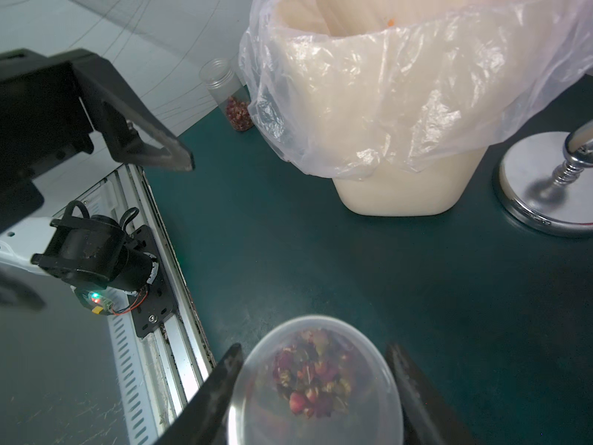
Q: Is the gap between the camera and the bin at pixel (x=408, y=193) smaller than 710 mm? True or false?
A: True
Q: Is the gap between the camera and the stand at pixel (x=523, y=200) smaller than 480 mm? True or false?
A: True
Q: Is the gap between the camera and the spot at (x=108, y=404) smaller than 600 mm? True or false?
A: True
